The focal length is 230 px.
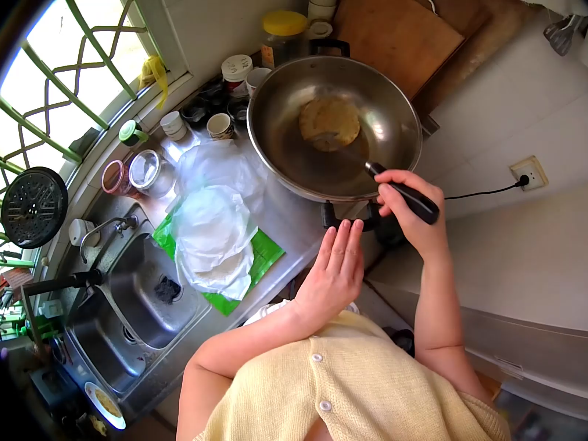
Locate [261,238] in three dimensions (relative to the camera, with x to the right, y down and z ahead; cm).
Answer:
(-7.9, 4.3, 54.5)

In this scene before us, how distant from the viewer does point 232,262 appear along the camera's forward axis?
0.534 meters

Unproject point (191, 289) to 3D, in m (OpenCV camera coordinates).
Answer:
(-0.354, 0.231, 0.692)

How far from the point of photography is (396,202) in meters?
0.250

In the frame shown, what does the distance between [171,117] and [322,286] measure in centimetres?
57.7

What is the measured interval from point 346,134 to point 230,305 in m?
0.505

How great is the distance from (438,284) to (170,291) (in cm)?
79.9

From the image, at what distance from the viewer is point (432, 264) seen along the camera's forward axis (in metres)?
0.255

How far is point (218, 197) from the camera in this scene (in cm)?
53.0

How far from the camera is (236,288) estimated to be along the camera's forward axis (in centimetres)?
52.2

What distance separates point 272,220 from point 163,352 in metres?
0.520

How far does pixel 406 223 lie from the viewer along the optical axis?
247 mm

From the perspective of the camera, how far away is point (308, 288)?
0.302 m

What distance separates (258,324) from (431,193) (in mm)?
291

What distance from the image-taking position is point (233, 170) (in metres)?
0.570

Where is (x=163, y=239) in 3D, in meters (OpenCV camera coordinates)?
(-0.344, 0.047, 0.525)

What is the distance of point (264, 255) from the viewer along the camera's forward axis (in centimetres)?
54.4
